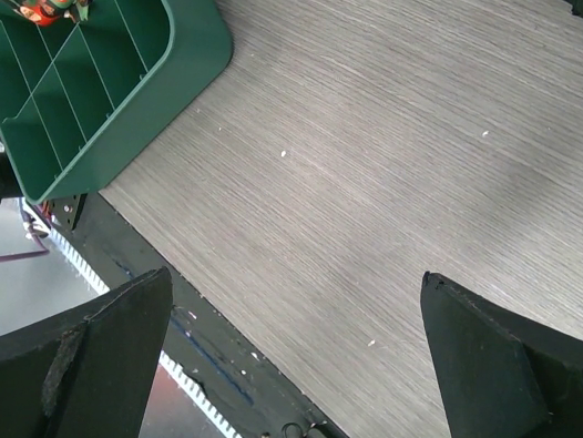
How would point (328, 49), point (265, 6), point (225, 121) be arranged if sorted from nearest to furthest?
point (328, 49) → point (265, 6) → point (225, 121)

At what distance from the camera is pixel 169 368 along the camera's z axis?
1.741ft

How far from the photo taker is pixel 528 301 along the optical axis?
0.301 meters

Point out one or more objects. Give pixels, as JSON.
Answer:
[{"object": "tray", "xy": [133, 84]}]

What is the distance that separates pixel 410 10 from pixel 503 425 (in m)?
0.309

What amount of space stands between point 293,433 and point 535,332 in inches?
15.67

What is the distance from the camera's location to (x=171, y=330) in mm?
518

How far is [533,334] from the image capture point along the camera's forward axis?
0.088 metres

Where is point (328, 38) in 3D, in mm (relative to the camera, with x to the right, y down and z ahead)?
(31, -149, 359)

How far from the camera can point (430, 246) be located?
0.335 metres

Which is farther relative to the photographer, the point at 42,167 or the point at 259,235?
the point at 42,167

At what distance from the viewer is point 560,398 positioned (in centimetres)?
6.8

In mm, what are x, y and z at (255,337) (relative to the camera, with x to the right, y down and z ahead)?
(-37, 123, 449)

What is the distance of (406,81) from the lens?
329 mm

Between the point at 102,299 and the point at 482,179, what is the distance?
27.5 cm

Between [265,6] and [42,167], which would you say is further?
[42,167]

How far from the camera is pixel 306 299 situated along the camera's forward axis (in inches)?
16.00

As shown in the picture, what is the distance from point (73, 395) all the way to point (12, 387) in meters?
0.020
